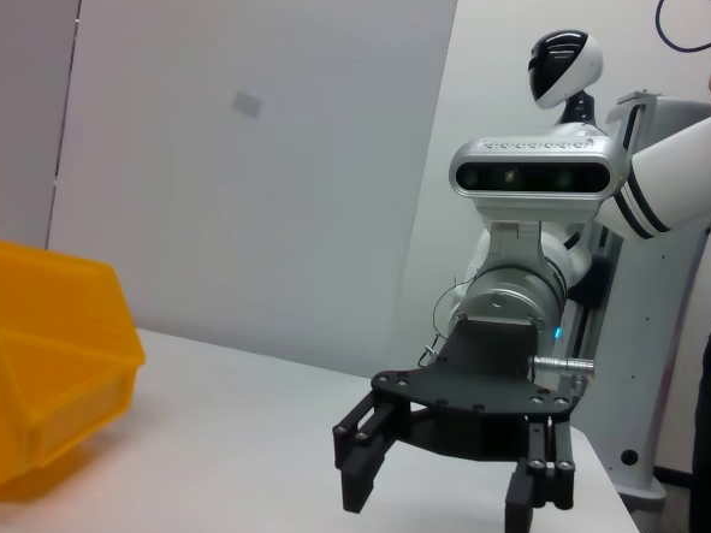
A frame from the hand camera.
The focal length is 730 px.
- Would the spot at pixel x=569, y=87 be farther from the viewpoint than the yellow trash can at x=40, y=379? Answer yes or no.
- Yes
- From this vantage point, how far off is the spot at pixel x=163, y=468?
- 48.9 cm
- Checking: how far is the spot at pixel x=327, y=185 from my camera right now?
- 80.6 cm
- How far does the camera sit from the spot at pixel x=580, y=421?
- 191.2 cm
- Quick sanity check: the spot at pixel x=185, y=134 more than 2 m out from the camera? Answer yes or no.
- No
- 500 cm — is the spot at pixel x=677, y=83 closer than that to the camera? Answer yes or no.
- Yes
